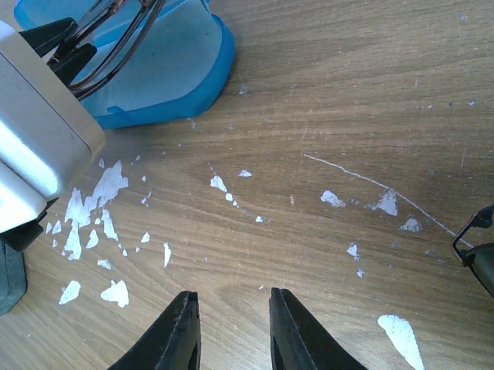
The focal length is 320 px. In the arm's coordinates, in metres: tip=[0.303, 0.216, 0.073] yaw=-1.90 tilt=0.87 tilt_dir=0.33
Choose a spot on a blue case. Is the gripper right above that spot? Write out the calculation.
Blue case: pixel (174, 77)
Where the gripper would land: (316, 290)
Gap right in the picture: about -0.084 m
Gap up in the picture: about 0.133 m
Picture right, in the arm's axes = (cos(yaw), sin(yaw)) = (cos(-1.90), sin(-1.90)) = (-0.323, -0.946)
Picture up, in the arm's axes = (-sin(yaw), cos(yaw)) = (0.946, -0.323)
Move = gap right * picture right + gap up * picture up = -0.084 * (-0.323, -0.946) + 0.133 * (0.946, -0.323) = (0.153, 0.037) m
New position = tip + move = (0.303, 0.216) + (0.153, 0.037) = (0.456, 0.253) m
Length of the move = sqrt(0.153^2 + 0.037^2) = 0.157 m
Lined up (within 0.02 m)? 0.157 >= 0.02, so no
